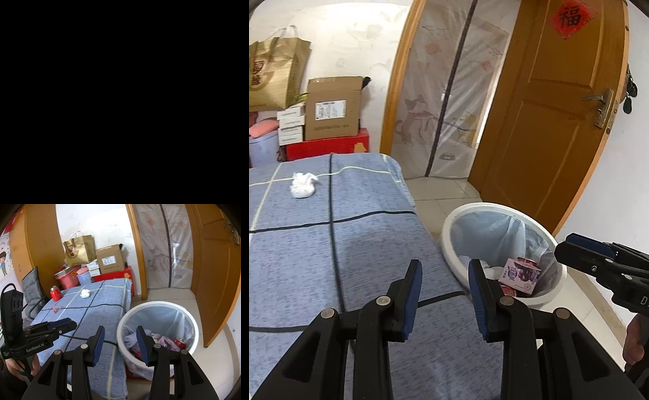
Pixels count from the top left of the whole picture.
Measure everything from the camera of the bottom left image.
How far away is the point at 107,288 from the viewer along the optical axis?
0.482m

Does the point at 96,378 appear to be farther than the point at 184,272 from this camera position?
No

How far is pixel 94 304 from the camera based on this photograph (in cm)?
40.0

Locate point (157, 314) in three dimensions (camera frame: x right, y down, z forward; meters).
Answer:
(0.142, 0.036, 0.333)

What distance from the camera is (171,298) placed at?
113.2 cm

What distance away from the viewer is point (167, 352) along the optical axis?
6.3 cm

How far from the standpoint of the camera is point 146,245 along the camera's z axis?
39.49 inches

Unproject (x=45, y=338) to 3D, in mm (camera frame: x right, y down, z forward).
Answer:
(-102, 45, 90)

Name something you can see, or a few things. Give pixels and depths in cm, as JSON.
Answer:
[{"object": "white bin", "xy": [158, 305], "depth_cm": 32.2}]

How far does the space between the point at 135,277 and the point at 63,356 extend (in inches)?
42.73

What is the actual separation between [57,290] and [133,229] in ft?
2.939

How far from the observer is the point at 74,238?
62.9 centimetres

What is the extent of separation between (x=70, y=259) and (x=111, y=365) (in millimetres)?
1011

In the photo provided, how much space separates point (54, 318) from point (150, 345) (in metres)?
0.475

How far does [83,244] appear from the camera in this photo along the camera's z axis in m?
0.706

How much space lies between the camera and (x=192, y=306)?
0.902m

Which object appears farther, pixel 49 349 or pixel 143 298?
pixel 143 298

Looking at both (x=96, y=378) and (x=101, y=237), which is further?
(x=101, y=237)
